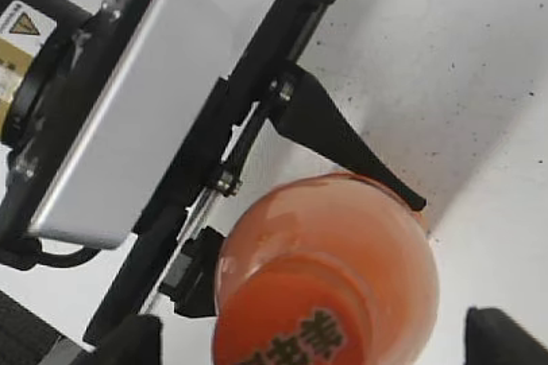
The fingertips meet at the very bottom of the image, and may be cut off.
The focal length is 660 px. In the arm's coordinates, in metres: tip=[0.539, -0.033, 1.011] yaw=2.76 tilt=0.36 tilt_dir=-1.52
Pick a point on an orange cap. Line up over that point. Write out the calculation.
Orange cap: pixel (292, 330)
Spot straight below the gripper: (313, 363)
Offset right in the image ≈ -0.004 m
Offset up in the image ≈ 0.006 m
Image right, in the arm's axes = (cos(yaw), sin(yaw)) = (cos(2.76), sin(2.76)) = (-0.928, 0.372)
Image up, in the arm's axes = (-sin(yaw), cos(yaw)) = (-0.372, -0.928)
Move = offset right × image right + offset up × image up = -0.004 × (-0.928, 0.372) + 0.006 × (-0.372, -0.928) = (0.001, -0.007) m
Goal = tip + move = (0.539, -0.033) + (0.001, -0.007) = (0.540, -0.040) m
Distance to move = √(0.001² + (-0.007)²) = 0.007 m
Lined up already (within 0.02 m)? 0.007 < 0.02, so yes
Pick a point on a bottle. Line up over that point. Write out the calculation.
Bottle: pixel (327, 272)
Spot straight below the gripper: (313, 363)
Offset right in the image ≈ 0.001 m
Offset up in the image ≈ 0.016 m
Image right, in the arm's axes = (cos(yaw), sin(yaw)) = (cos(2.76), sin(2.76)) = (-0.928, 0.372)
Image up, in the arm's axes = (-sin(yaw), cos(yaw)) = (-0.372, -0.928)
Move = offset right × image right + offset up × image up = 0.001 × (-0.928, 0.372) + 0.016 × (-0.372, -0.928) = (-0.007, -0.014) m
Goal = tip + move = (0.539, -0.033) + (-0.007, -0.014) = (0.532, -0.047) m
Distance to move = √((-0.007)² + (-0.014)²) = 0.016 m
Lined up already (within 0.02 m)? 0.016 < 0.02, so yes
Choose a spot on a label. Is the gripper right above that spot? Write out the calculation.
Label: pixel (22, 30)
Spot straight below the gripper: (313, 363)
Offset right in the image ≈ -0.104 m
Offset up in the image ≈ 0.077 m
Image right, in the arm's axes = (cos(yaw), sin(yaw)) = (cos(2.76), sin(2.76)) = (-0.928, 0.372)
Image up, in the arm's axes = (-sin(yaw), cos(yaw)) = (-0.372, -0.928)
Move = offset right × image right + offset up × image up = -0.104 × (-0.928, 0.372) + 0.077 × (-0.372, -0.928) = (0.068, -0.110) m
Goal = tip + move = (0.539, -0.033) + (0.068, -0.110) = (0.607, -0.143) m
Distance to move = √(0.068² + (-0.110)²) = 0.129 m
Lined up (within 0.02 m)? 0.129 ≥ 0.02, so no
